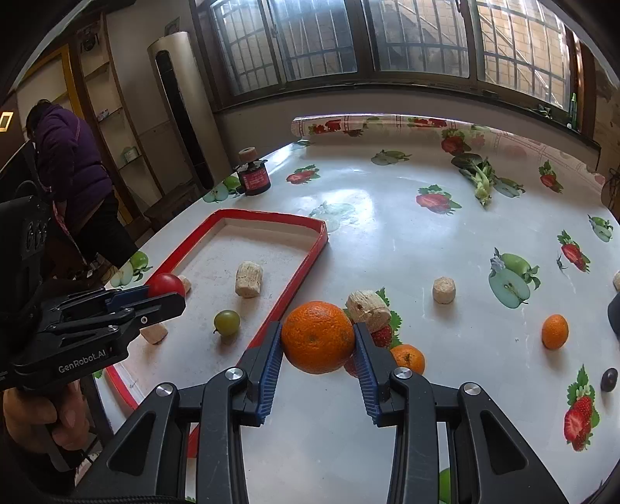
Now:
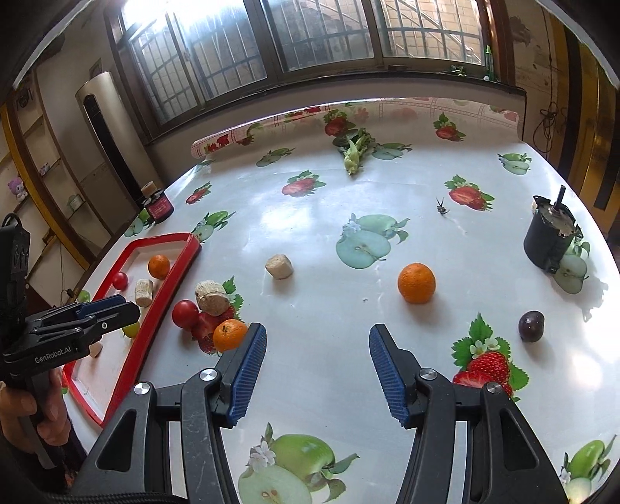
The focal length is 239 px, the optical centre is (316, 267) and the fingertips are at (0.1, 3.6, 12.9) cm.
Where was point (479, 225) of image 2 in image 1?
[583, 285]
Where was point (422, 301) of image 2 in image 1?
[555, 348]
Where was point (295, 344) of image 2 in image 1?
[462, 374]
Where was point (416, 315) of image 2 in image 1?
[549, 359]
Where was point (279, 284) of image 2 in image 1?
[441, 309]
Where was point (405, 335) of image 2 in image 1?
[542, 376]
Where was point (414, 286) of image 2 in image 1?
[560, 335]
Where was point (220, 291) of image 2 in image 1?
[387, 307]
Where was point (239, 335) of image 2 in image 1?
[421, 366]
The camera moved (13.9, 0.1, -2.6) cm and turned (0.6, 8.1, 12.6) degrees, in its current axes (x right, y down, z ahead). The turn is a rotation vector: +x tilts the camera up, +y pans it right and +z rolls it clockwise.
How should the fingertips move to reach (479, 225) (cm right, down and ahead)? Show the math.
In image 1: (583, 285)
Lens distortion: too large to triangulate
Depth by eye ≈ 24.2 cm
Right of the camera ≈ 20.3 cm
Down from the camera ≈ -5.1 cm
Offset = (right, down, depth) - fingertips = (20.3, -5.1, 24.2) - (0.1, 3.6, 12.9) = (20.2, -8.7, 11.3) cm
Would closing now pinch that exact spot? no
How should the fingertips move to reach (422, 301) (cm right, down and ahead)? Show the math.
In image 1: (555, 348)
Lens distortion: too large to triangulate
Depth by eye ≈ 19.4 cm
Right of the camera ≈ 9.4 cm
Down from the camera ≈ 3.0 cm
Offset = (right, down, depth) - fingertips = (9.4, 3.0, 19.4) - (0.1, 3.6, 12.9) = (9.3, -0.6, 6.5) cm
Would closing now pinch that exact spot? no
